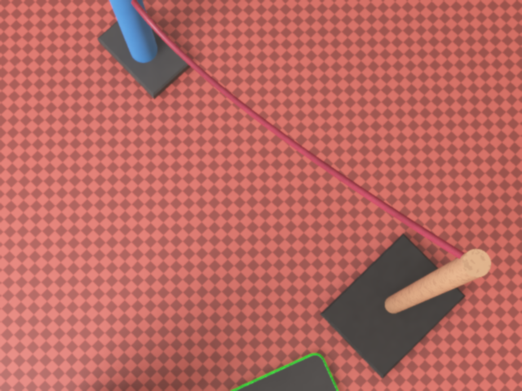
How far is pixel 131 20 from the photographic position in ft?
2.835

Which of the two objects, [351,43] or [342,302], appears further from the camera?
[351,43]

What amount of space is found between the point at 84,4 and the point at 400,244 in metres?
0.415

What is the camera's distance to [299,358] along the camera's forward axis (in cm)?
93.7

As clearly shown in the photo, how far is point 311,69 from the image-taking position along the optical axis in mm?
995

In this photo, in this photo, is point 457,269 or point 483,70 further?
point 483,70

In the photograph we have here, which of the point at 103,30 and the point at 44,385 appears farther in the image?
the point at 103,30

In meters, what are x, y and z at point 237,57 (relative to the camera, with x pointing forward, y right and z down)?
(0.997, -0.024, -0.144)

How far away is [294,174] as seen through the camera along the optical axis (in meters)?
0.974

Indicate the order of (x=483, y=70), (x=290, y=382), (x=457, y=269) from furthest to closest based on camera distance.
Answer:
(x=483, y=70), (x=290, y=382), (x=457, y=269)

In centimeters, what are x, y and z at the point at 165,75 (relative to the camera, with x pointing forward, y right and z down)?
(97.7, -9.8, -12.3)

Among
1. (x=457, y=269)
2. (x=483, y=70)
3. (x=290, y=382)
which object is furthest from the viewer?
(x=483, y=70)

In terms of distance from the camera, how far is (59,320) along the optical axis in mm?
947

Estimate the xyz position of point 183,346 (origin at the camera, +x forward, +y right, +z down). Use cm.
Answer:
(94.2, -7.7, 14.9)

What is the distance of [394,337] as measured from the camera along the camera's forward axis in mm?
930

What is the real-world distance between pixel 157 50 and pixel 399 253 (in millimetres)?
322

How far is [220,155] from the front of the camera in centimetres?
97.8

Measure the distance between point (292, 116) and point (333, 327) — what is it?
22.0cm

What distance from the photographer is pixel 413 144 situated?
0.980 metres

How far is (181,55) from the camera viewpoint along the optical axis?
0.831 meters

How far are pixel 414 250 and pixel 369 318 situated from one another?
0.267 ft

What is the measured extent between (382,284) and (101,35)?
1.260ft

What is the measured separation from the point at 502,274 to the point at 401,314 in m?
0.113
